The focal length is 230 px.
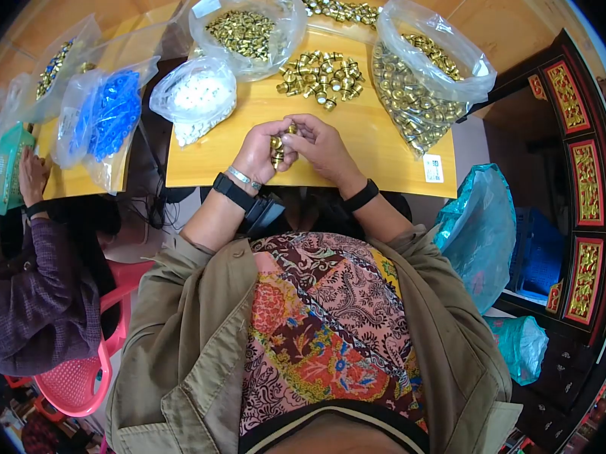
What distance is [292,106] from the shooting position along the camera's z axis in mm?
393

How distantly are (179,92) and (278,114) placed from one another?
19.2cm

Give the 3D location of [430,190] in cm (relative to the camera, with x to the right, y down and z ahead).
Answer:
(26.5, -7.7, 42.6)

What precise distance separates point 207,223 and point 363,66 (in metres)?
0.438

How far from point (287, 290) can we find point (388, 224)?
0.227 meters

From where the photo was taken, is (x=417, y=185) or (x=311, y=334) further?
(x=417, y=185)

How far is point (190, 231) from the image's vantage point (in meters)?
0.313

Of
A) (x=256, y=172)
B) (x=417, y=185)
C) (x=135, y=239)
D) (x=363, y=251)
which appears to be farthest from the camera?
(x=135, y=239)

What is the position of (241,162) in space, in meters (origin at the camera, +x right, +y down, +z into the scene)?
(-0.086, -0.092, 0.313)

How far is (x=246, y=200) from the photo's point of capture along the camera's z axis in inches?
12.99

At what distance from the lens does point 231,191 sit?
1.033ft

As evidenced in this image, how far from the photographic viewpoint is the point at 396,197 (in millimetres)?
870

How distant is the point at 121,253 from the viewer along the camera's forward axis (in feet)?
2.377

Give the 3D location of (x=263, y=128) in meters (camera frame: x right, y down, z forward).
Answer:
(-0.055, -0.142, 0.308)

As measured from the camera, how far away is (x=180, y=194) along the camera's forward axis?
78.8cm

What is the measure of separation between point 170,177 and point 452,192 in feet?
1.911

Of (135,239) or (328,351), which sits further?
(135,239)

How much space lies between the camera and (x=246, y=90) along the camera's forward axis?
0.382 m

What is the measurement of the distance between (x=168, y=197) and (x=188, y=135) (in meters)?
0.586

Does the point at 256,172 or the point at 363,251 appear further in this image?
the point at 256,172

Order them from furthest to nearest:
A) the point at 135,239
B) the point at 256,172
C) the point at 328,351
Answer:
1. the point at 135,239
2. the point at 256,172
3. the point at 328,351

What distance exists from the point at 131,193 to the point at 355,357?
104.8cm

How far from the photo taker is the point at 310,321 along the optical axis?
0.194 meters
